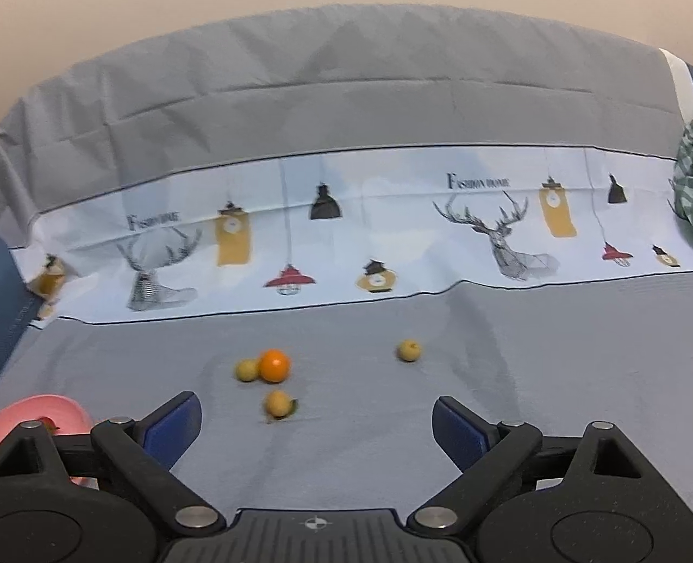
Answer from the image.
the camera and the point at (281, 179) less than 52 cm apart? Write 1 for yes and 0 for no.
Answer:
0
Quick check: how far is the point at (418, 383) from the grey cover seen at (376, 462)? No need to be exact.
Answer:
About 11 cm
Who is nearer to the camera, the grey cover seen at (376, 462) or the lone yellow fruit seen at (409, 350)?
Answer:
The grey cover
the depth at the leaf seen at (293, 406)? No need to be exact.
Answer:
About 42 cm
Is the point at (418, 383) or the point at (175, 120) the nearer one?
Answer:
The point at (418, 383)
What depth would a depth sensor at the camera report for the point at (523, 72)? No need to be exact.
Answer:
About 67 cm
